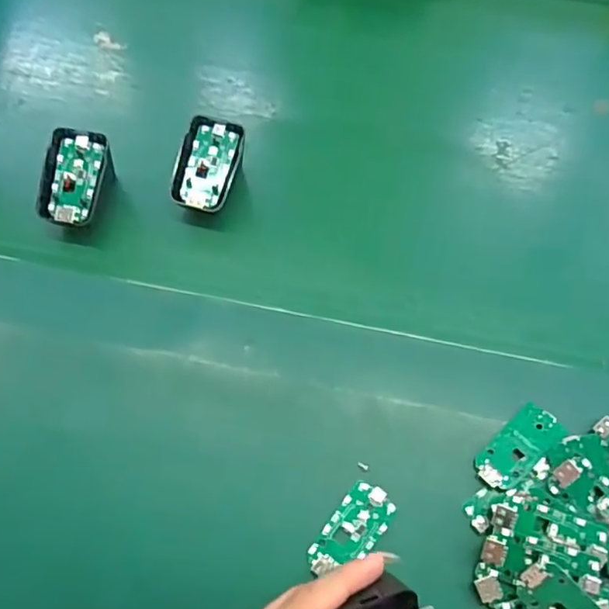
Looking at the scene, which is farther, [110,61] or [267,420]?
[110,61]

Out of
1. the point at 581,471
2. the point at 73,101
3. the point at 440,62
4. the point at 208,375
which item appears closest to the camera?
the point at 581,471

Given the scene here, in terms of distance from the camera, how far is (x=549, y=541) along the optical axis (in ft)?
1.05

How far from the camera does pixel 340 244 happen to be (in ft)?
2.47

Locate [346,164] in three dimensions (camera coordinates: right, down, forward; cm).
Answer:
(5.3, -16.7, 74.7)

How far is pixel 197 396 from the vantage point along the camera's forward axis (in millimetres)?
385

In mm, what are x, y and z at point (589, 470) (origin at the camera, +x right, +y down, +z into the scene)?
(173, 102, 337)

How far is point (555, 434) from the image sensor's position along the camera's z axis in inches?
14.22

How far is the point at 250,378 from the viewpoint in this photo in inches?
15.15

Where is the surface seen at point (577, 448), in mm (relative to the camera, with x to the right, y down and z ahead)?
(172, 93, 352)

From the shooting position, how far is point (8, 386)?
15.28 inches

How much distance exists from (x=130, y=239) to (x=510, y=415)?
32.1 centimetres

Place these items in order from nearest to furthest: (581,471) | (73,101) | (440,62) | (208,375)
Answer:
(581,471)
(208,375)
(73,101)
(440,62)

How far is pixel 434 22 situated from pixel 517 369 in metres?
0.44

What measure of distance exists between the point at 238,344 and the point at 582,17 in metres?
0.51

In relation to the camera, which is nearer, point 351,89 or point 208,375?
point 208,375

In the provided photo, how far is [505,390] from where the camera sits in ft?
1.26

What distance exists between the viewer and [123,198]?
48.1cm

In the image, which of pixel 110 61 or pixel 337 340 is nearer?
pixel 337 340

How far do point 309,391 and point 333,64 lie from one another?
45.7 centimetres

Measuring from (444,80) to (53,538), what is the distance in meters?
0.62

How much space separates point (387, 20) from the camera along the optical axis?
2.208 feet

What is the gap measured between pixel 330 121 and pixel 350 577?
58.5 centimetres
